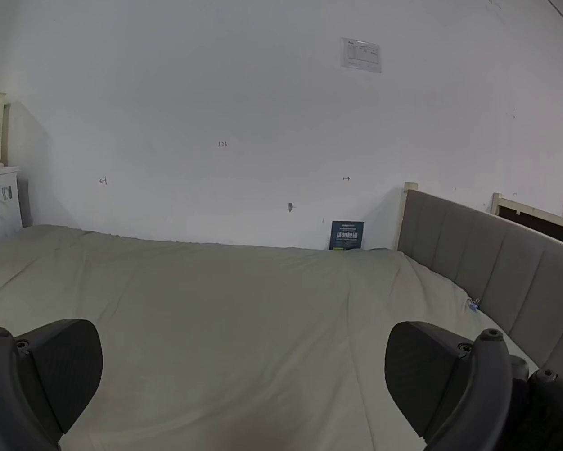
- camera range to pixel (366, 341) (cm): 59
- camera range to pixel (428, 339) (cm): 7
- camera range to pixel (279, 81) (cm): 108
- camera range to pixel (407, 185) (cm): 123
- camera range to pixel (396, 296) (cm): 79
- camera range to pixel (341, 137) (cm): 118
